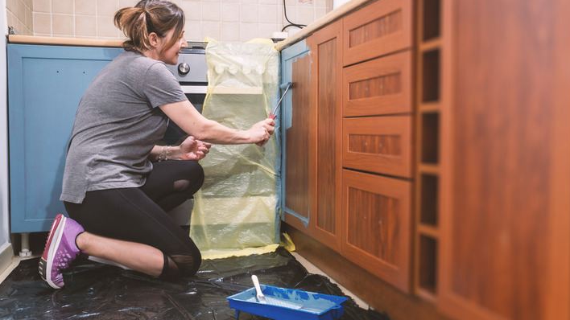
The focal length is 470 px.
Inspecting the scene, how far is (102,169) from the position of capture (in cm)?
156

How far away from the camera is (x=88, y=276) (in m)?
1.69

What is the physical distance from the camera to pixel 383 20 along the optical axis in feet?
3.94

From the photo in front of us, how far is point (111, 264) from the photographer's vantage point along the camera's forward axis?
1.70 meters

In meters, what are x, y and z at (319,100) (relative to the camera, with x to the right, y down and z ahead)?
(0.12, -0.22, 1.68)

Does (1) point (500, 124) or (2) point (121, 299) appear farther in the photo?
(2) point (121, 299)

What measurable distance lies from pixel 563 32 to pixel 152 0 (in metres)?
1.40

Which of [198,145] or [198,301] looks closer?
[198,301]

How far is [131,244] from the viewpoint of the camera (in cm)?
162

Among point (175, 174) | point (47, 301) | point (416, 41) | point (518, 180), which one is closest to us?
point (518, 180)

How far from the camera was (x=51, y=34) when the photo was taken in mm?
2469

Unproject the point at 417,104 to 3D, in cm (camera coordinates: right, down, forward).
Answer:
(29, -12, 104)

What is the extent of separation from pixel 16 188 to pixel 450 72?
5.92 ft

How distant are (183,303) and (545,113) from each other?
1.13 m

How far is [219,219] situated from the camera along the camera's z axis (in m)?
2.03

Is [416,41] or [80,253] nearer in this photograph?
[416,41]

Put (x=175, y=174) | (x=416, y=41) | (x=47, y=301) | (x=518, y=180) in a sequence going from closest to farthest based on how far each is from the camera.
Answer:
(x=518, y=180) → (x=416, y=41) → (x=47, y=301) → (x=175, y=174)

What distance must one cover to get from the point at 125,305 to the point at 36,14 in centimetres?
182

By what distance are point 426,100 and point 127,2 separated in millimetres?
2075

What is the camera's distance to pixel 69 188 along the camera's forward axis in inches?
61.9

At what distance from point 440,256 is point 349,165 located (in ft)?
1.79

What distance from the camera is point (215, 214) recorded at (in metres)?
2.03

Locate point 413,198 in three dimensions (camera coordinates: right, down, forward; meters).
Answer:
(0.29, 0.09, 1.07)
